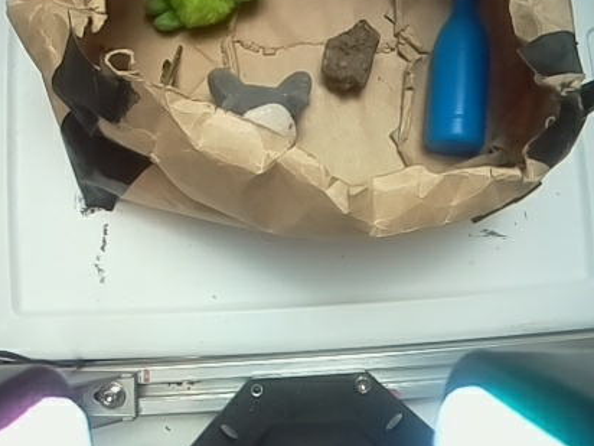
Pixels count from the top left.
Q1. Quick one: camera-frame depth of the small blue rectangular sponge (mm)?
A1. no small blue rectangular sponge visible

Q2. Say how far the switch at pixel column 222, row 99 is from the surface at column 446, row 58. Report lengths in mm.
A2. no switch in this image

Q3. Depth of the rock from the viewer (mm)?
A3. 281

